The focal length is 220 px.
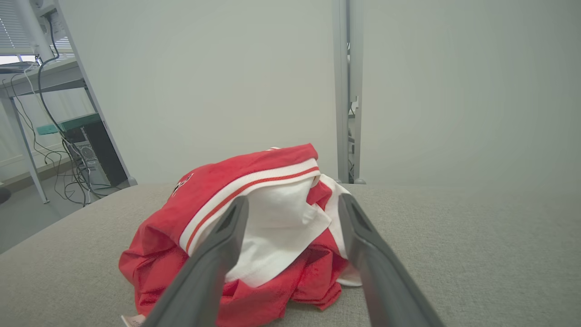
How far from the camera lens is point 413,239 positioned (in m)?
0.275

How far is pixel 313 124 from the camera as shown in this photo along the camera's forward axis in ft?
2.279

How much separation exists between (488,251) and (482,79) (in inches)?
19.42

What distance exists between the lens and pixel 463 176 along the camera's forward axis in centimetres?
63.3

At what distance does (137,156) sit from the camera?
965 mm

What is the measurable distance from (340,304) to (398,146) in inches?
22.15

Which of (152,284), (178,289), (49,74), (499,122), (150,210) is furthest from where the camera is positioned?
(49,74)

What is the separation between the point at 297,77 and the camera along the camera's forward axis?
25.50 inches

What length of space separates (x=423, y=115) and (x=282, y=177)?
58.9cm

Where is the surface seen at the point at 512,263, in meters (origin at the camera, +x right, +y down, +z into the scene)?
(0.233, 0.085, 0.225)

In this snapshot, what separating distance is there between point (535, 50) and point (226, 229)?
0.762 metres

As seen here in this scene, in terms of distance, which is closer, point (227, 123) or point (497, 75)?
point (497, 75)

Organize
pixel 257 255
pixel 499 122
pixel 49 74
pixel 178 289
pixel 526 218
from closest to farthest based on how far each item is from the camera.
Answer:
pixel 178 289, pixel 257 255, pixel 526 218, pixel 499 122, pixel 49 74

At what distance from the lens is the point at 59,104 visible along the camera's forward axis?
6.938 ft

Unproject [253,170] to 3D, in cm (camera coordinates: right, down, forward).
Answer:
(-2.8, -0.9, 17.6)

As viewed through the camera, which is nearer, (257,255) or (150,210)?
(257,255)

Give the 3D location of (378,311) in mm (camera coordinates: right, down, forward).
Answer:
(25, 37, 63)

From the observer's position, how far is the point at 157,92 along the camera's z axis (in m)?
0.796

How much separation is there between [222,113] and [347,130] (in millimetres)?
422

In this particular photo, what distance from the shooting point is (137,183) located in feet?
3.410

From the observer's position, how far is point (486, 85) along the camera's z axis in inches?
20.70

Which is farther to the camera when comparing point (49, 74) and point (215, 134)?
point (49, 74)

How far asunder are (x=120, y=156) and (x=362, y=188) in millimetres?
1067
